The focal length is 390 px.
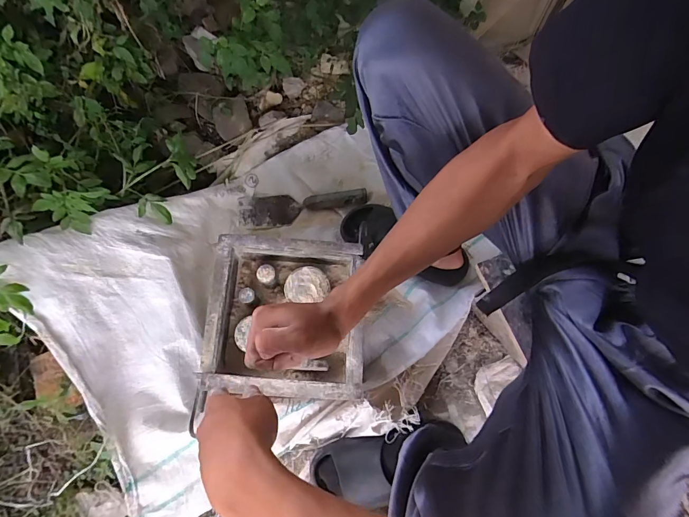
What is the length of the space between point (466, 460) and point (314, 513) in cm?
18.8

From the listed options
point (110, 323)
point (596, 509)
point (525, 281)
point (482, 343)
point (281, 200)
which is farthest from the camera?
point (281, 200)

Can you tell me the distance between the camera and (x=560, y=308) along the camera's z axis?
0.41m

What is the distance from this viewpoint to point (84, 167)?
66.3 cm

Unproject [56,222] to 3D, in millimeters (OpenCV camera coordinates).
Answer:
(-445, -56, 598)

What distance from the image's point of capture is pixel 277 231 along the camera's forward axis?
80.6 centimetres

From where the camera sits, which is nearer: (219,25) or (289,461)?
(289,461)

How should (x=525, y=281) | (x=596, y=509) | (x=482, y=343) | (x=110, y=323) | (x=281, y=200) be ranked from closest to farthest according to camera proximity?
1. (x=596, y=509)
2. (x=525, y=281)
3. (x=110, y=323)
4. (x=482, y=343)
5. (x=281, y=200)

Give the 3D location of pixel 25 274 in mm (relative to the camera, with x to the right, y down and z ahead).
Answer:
(-479, 23, 580)

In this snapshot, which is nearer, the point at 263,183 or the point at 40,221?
the point at 40,221

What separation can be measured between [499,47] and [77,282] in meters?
1.03

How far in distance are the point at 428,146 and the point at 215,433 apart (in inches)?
14.28

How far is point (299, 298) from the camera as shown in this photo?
63.2 cm

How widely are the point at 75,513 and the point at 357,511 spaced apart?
2.173 ft

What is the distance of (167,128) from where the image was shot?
81.4 centimetres

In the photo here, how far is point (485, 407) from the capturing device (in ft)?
2.22

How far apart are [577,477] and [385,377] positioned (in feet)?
1.31

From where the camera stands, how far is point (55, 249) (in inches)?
23.31

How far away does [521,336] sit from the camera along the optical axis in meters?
0.59

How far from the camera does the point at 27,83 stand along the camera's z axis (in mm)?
613

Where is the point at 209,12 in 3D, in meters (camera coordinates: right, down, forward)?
(-0.274, -0.499, 0.783)

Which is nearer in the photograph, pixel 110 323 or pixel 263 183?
pixel 110 323

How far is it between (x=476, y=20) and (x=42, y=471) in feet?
3.90
